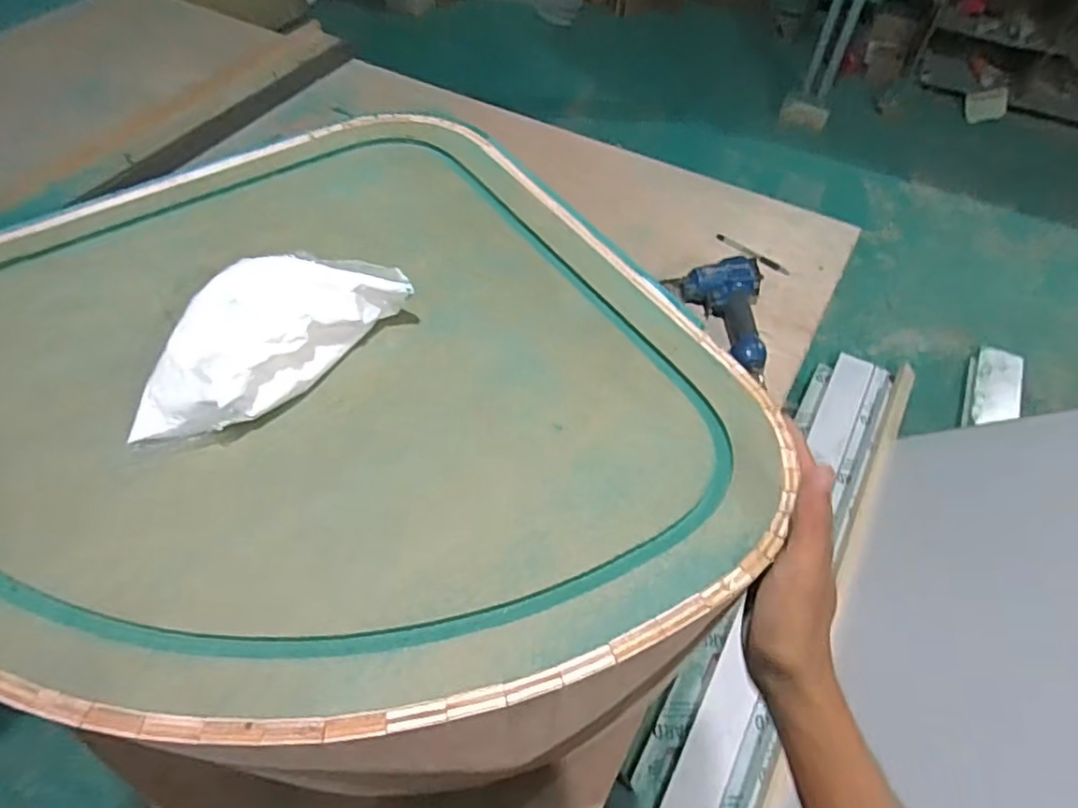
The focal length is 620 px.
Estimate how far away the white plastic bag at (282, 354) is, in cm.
42.2
